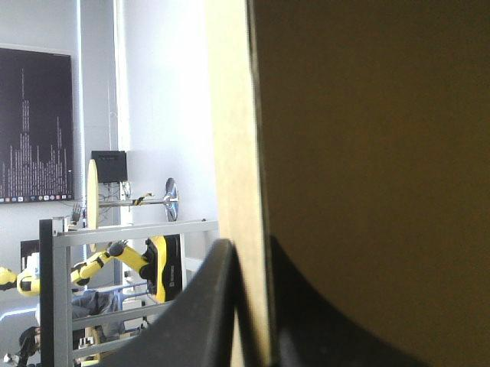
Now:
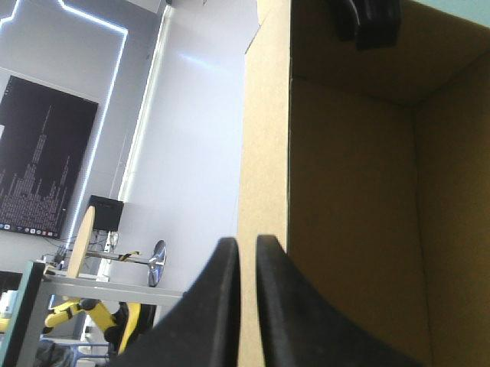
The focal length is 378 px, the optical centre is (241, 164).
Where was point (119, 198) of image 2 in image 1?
[119, 148]
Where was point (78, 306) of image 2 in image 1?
[106, 254]
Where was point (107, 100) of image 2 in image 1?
[79, 50]
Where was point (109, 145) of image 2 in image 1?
[94, 97]
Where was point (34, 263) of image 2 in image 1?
[40, 220]
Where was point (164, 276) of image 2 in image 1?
[182, 210]
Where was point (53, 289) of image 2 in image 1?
[68, 240]
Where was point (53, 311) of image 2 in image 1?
[85, 264]
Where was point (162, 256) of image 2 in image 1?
[175, 192]
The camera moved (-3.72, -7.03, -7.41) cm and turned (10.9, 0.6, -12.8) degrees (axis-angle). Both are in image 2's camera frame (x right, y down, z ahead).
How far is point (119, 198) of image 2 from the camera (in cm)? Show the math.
In image 1: (119, 148)
Lens distortion: small
Without the rotation = (119, 148) rotated by (-10.9, -0.6, 12.8) degrees = (113, 192)
Disparity in x = 113 - 119 = -6 px, too small to triangulate
Depth by eye: about 488.6 cm
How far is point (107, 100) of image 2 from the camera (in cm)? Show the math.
In image 1: (79, 50)
Lens distortion: small
Without the rotation = (79, 50) rotated by (-10.9, -0.6, 12.8) degrees = (102, 93)
Disparity in y = 93 - 100 = -7 px, too small to triangulate
Depth by eye: about 505.7 cm
